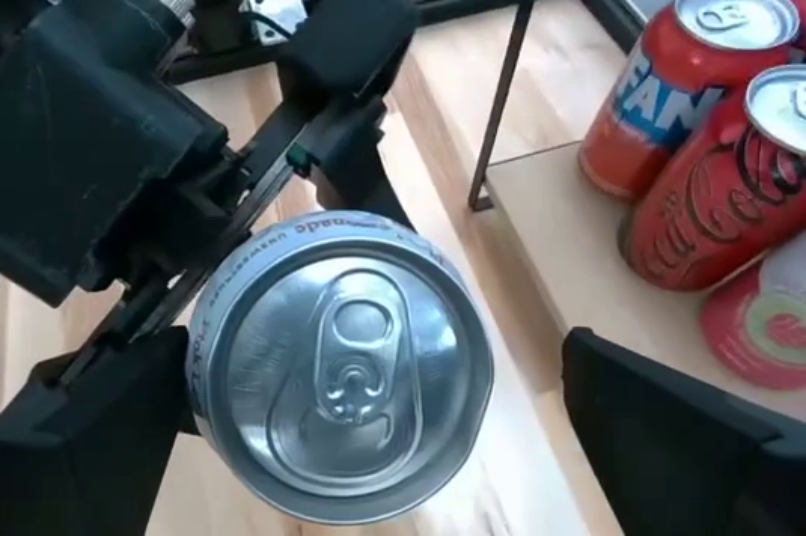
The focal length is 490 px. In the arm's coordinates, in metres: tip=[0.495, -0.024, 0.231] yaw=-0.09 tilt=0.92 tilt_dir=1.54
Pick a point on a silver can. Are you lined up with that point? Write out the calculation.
Silver can: at (339, 357)
Spot straight below the gripper: (378, 349)
Error right in the image ≈ -0.007 m
Error up in the image ≈ -0.011 m
Image right, in the arm's axes = (cos(yaw), sin(yaw)) = (cos(-0.09), sin(-0.09)) = (0.996, -0.090)
Image up, in the arm's axes = (-sin(yaw), cos(yaw)) = (0.090, 0.996)
Move = error right × image right + error up × image up = -0.007 × (0.996, -0.090) + (-0.011) × (0.090, 0.996) = (-0.008, -0.010) m
Goal = tip + move = (0.495, -0.024) + (-0.008, -0.010) = (0.487, -0.034) m
Length of the move = √((-0.008)² + (-0.010)²) = 0.013 m
Lined up (within 0.02 m)? 0.013 < 0.02, so yes
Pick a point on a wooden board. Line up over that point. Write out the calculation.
Wooden board: at (564, 217)
Spot straight below the gripper: (378, 349)
Error right in the image ≈ 0.133 m
Error up in the image ≈ 0.159 m
Image right, in the arm's axes = (cos(yaw), sin(yaw)) = (cos(-0.09), sin(-0.09)) = (0.996, -0.090)
Image up, in the arm's axes = (-sin(yaw), cos(yaw)) = (0.090, 0.996)
Move = error right × image right + error up × image up = 0.133 × (0.996, -0.090) + 0.159 × (0.090, 0.996) = (0.147, 0.146) m
Goal = tip + move = (0.495, -0.024) + (0.147, 0.146) = (0.642, 0.122) m
Length of the move = √(0.147² + 0.146²) = 0.207 m
Lined up before the move (within 0.02 m)? 0.207 ≥ 0.02, so no
